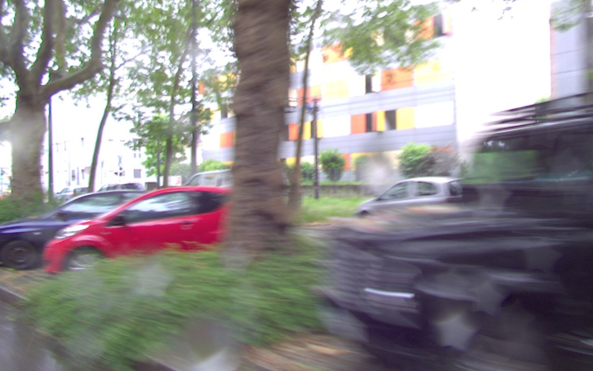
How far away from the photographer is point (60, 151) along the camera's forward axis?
66956 millimetres

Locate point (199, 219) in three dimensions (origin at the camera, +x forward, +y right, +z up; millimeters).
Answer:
(8024, -1590, -551)

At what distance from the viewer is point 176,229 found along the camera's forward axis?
7.92 m

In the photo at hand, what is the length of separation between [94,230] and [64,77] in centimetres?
727

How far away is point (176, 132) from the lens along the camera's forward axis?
2509cm

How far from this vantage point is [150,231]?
7.81m

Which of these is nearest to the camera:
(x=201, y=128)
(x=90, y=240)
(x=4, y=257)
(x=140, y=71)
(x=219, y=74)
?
(x=90, y=240)

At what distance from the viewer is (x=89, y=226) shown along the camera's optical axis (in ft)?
25.0

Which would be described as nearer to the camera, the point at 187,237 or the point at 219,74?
the point at 187,237

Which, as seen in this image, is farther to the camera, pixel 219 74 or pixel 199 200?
pixel 219 74

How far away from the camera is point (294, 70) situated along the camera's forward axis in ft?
19.2

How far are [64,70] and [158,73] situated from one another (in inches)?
608

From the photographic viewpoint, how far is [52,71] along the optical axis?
45.7 feet

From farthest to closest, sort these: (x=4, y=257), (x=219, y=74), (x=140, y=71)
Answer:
(x=140, y=71) > (x=219, y=74) > (x=4, y=257)

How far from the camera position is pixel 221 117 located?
155ft

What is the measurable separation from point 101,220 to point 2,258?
283cm

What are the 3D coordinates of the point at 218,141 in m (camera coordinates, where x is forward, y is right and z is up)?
(47.78, -7.58, 4.18)

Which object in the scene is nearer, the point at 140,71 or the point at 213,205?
the point at 213,205

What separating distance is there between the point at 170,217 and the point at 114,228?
821mm

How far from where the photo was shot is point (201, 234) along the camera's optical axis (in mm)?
8024

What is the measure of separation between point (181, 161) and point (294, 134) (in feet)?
40.8

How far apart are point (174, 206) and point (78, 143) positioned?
198 ft

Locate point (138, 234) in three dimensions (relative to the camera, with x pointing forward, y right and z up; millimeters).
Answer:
(7779, -2477, -746)
